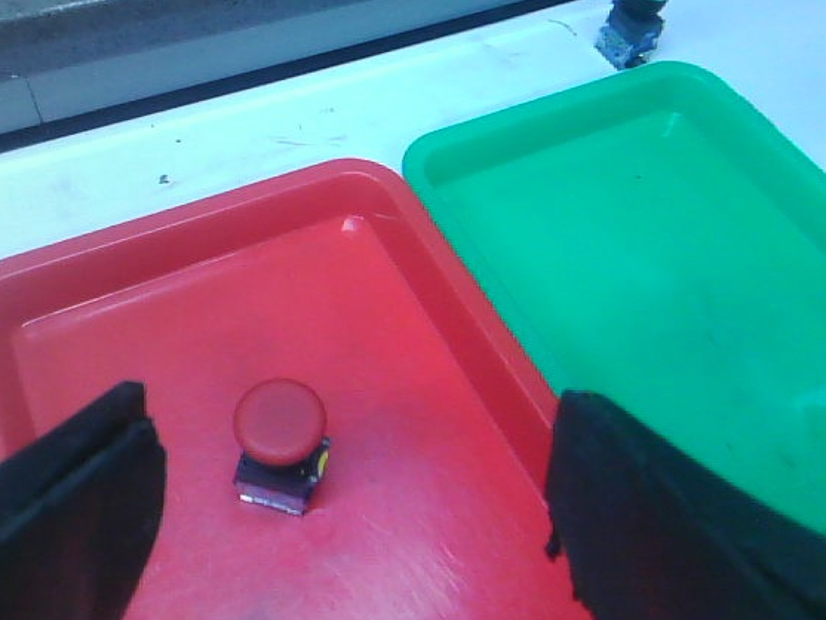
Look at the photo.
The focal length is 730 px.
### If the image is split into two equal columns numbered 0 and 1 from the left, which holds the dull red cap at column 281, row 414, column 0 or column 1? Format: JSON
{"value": "column 0"}

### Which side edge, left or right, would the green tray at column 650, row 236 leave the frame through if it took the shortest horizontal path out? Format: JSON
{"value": "right"}

